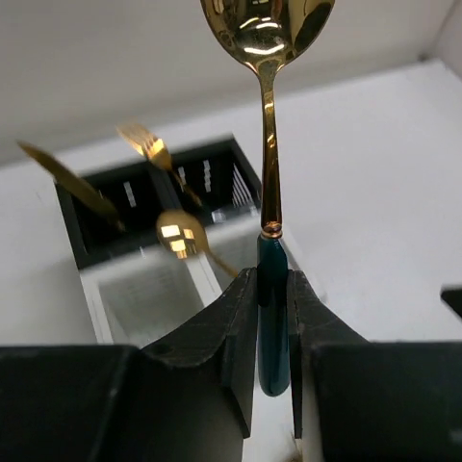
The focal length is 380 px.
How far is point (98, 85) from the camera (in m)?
0.519
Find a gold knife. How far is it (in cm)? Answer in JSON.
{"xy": [73, 183], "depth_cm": 34.9}
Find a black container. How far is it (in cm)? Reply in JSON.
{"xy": [217, 168], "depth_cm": 42.7}
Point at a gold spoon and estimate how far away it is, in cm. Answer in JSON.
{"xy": [182, 235], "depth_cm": 32.5}
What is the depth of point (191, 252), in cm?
33.3
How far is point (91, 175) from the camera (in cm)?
36.6
